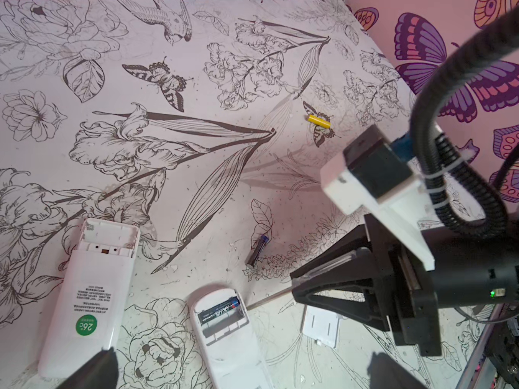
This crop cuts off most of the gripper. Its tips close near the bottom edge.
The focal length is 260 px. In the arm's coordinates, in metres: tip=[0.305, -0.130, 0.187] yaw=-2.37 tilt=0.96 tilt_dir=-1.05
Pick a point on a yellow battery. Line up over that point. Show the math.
Yellow battery: at (313, 119)
Where the gripper would land: (175, 361)
Gap right in the image ~ 0.196 m
Gap up in the image ~ 0.344 m
Image right, in the arm's axes = (cos(yaw), sin(yaw)) = (cos(-2.37), sin(-2.37)) = (-0.717, -0.697)
Image up, in the arm's axes = (-sin(yaw), cos(yaw)) = (0.697, -0.717)
Move = gap right * image right + gap up * image up = 0.196 * (-0.717, -0.697) + 0.344 * (0.697, -0.717) = (0.099, -0.383) m
Goal = tip + move = (0.305, -0.130) + (0.099, -0.383) = (0.404, -0.513) m
Length of the move = sqrt(0.099**2 + (-0.383)**2) = 0.396 m
Lined up already (within 0.02 m)? 0.396 >= 0.02, so no
